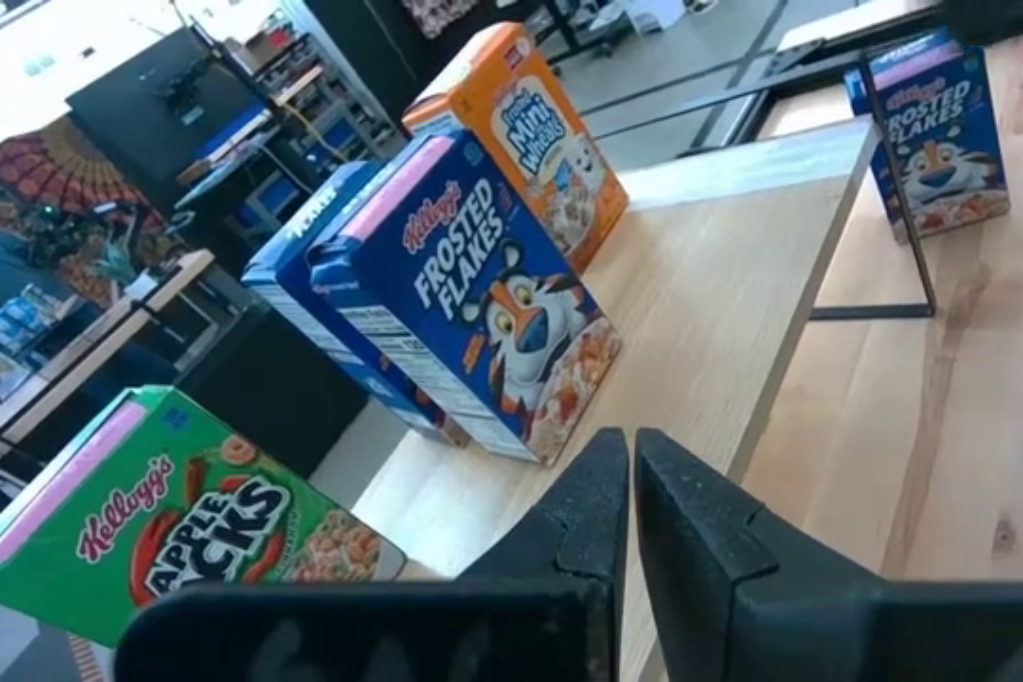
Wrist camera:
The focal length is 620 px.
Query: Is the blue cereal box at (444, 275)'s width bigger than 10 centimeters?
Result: No.
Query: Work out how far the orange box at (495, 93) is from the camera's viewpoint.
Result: 31.0 centimeters.
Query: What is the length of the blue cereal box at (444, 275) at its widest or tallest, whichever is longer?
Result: 12.5 centimeters.
